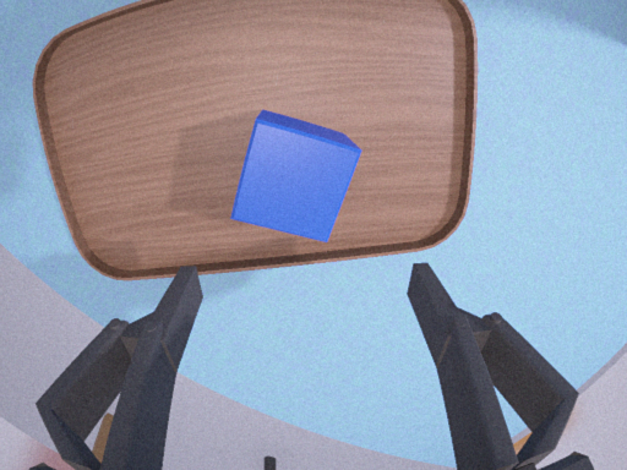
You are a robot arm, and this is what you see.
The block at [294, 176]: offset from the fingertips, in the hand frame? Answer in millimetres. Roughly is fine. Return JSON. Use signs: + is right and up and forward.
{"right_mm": -3, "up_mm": 44, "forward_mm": 12}
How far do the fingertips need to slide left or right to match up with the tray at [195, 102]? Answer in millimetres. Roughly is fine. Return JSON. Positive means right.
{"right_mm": -55}
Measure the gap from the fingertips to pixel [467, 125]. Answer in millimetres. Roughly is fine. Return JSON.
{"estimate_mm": 126}
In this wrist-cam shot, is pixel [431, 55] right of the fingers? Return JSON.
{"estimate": true}
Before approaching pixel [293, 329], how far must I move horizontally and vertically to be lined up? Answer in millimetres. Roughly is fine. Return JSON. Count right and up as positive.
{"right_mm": -9, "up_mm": -86}
